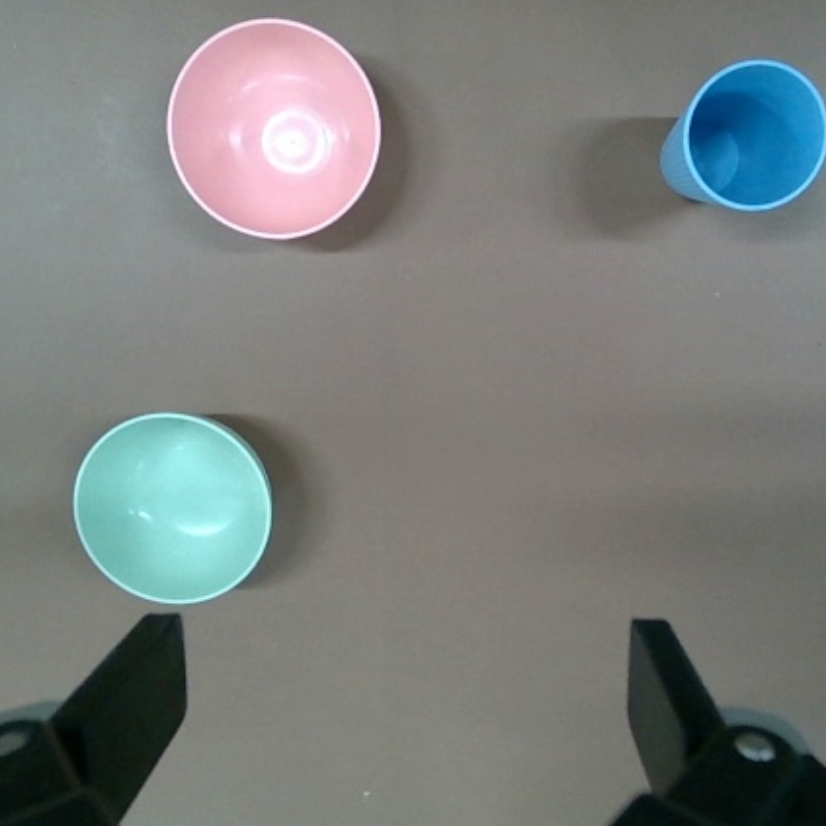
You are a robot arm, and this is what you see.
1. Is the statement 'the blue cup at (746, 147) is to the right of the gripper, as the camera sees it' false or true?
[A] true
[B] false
[A]
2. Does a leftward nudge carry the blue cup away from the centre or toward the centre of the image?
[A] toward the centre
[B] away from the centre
[A]
